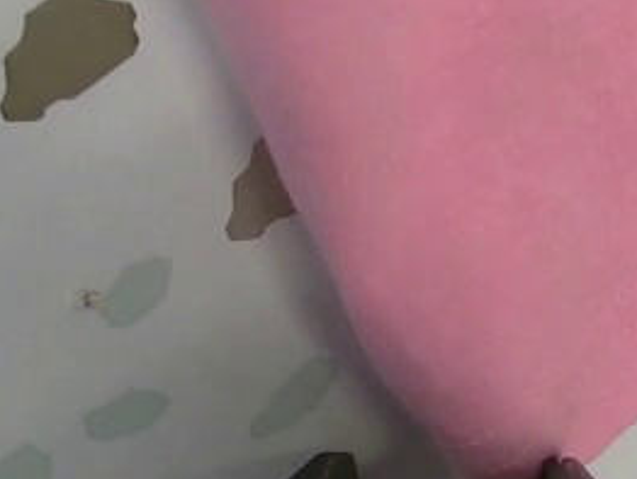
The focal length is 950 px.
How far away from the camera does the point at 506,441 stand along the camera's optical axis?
0.466 feet

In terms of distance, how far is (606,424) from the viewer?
0.15 m

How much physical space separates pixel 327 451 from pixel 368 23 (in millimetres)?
66

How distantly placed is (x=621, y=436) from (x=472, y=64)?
79 millimetres

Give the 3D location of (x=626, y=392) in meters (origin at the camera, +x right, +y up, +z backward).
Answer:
(0.050, -0.025, -0.149)

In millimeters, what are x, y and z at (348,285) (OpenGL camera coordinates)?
(5, -6, -132)

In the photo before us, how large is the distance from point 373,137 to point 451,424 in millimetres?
45

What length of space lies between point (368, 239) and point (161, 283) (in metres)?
0.03

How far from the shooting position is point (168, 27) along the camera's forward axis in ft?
0.40

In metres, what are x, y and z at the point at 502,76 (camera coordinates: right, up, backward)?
(0.025, 0.022, -0.127)

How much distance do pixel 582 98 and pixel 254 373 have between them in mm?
62

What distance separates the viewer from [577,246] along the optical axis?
0.14 meters

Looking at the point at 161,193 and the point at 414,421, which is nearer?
the point at 161,193

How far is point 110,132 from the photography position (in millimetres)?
125

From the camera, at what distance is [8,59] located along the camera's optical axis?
4.70 inches

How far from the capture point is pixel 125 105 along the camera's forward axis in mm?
124

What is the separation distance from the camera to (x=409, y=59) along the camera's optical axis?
0.12m

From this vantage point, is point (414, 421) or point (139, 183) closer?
point (139, 183)

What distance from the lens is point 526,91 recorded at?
129 mm
